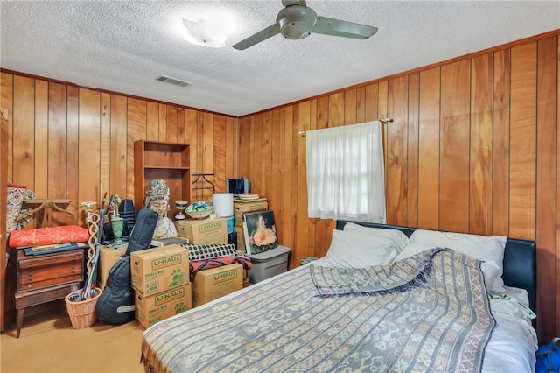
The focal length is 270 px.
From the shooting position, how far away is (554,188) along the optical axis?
6.20 feet

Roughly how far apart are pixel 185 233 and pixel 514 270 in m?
3.13

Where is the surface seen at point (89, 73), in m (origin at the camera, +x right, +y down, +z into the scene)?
(-1.83, -1.09, 2.55)

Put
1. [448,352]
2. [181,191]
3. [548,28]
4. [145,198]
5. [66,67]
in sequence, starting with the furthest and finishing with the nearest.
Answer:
1. [181,191]
2. [145,198]
3. [66,67]
4. [548,28]
5. [448,352]

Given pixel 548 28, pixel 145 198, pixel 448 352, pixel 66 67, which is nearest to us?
pixel 448 352

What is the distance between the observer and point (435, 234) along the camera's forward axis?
2.22 meters

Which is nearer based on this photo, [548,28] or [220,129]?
[548,28]

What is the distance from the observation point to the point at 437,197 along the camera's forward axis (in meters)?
2.41

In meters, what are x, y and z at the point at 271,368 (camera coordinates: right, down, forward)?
(-0.04, 0.78, 1.14)

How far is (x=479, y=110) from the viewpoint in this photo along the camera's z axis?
7.13 feet

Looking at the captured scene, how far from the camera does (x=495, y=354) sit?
122 cm

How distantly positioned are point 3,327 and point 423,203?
12.9 ft

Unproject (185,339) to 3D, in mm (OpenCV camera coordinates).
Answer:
(-474, 762, 1328)

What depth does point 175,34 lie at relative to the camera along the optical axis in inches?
73.7

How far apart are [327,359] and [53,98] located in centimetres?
343

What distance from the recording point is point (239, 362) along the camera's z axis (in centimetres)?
116

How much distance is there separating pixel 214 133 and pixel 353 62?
242 centimetres

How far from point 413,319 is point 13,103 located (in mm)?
3779

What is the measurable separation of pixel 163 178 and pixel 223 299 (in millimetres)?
2356

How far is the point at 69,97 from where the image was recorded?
2842 millimetres

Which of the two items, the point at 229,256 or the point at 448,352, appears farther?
the point at 229,256

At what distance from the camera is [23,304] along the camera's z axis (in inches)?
88.0

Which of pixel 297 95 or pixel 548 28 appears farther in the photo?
pixel 297 95
